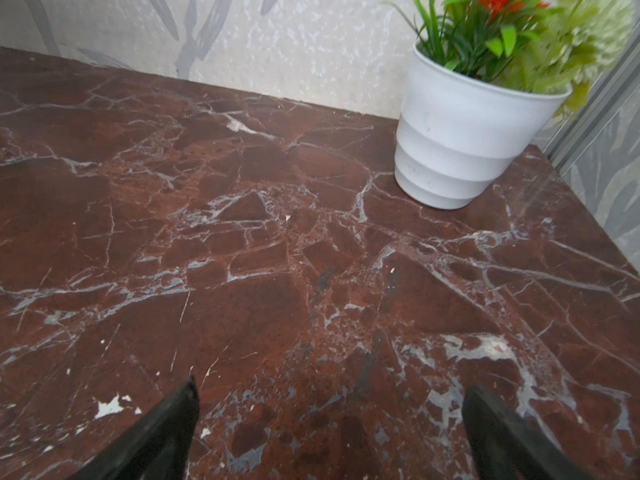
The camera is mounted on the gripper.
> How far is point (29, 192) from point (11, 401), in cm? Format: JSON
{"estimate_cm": 17.0}
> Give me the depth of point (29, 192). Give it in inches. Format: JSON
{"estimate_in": 9.1}
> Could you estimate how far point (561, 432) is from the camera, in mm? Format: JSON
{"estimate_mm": 156}
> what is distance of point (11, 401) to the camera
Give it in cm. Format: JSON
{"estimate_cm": 14.0}
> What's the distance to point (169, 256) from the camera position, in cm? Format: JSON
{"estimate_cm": 20.7}
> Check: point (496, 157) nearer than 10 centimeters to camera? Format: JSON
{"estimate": false}
